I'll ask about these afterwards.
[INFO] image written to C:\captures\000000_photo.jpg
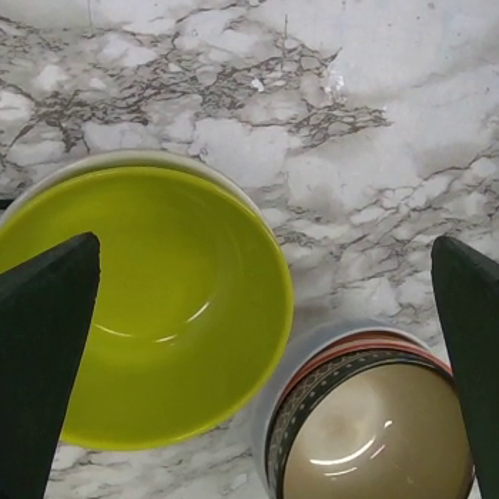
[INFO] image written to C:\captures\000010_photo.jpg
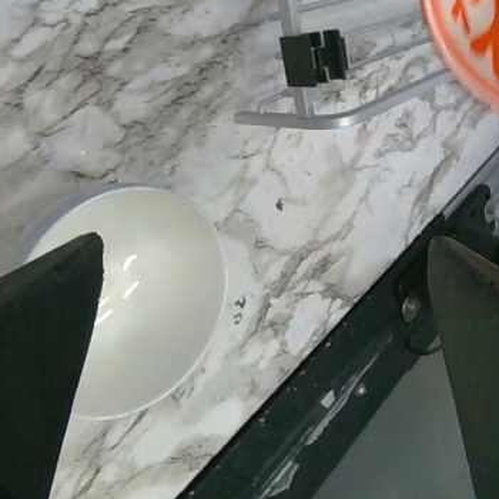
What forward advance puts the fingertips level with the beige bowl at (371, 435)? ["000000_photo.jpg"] About 1.2 centimetres
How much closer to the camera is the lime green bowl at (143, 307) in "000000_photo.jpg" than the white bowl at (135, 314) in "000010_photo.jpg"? 9.8 centimetres
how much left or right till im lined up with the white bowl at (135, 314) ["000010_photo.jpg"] 8.9 centimetres to the left
